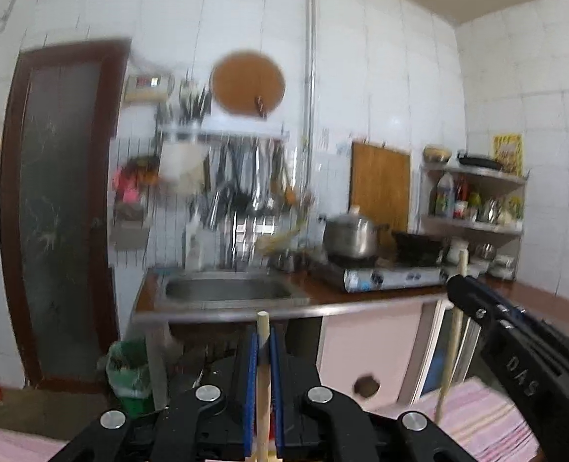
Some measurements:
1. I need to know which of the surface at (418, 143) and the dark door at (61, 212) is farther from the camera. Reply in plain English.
Of the two, the surface at (418, 143) and the dark door at (61, 212), the farther is the surface at (418, 143).
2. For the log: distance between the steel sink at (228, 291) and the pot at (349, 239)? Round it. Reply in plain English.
The segment joining the steel sink at (228, 291) and the pot at (349, 239) has a length of 51 centimeters.
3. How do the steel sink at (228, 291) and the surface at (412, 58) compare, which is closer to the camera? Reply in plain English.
Of the steel sink at (228, 291) and the surface at (412, 58), the one in front from the camera's view is the steel sink at (228, 291).
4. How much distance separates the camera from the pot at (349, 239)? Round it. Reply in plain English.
In this image, the depth of the pot at (349, 239) is roughly 119 centimeters.
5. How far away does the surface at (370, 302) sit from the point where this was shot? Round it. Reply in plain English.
The surface at (370, 302) lies at roughly 104 centimeters from the camera.
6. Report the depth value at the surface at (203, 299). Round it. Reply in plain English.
The distance between the lens and the surface at (203, 299) is 95 centimeters.
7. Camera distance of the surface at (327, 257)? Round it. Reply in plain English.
Seen from the camera, the surface at (327, 257) lies at a depth of 129 centimeters.
